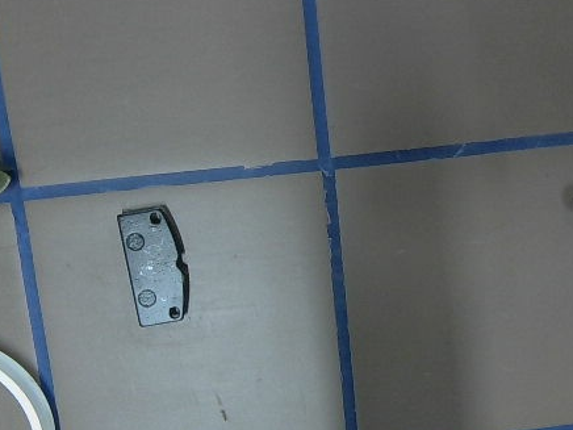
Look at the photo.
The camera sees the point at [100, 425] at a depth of 0.49 metres.
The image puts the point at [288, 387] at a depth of 0.49 metres.
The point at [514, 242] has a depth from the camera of 0.47 metres.
